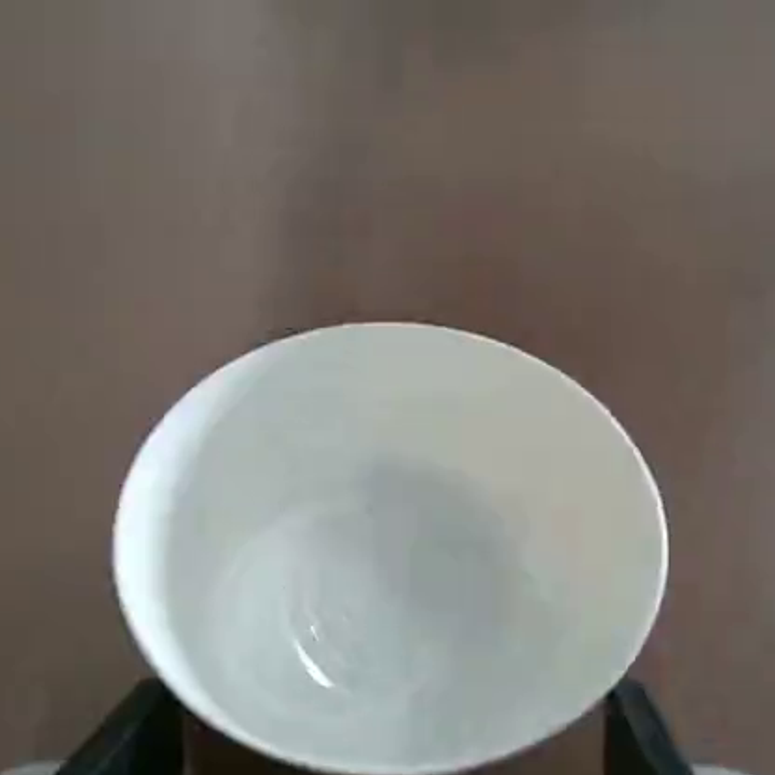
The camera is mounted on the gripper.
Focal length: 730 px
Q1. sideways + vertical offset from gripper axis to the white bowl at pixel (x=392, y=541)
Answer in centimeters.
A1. Left: 0.3 centimeters / up: 2.6 centimeters

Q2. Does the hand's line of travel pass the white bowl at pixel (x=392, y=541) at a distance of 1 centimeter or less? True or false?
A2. False

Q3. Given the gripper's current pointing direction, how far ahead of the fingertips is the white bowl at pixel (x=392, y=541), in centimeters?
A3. 3.0 centimeters

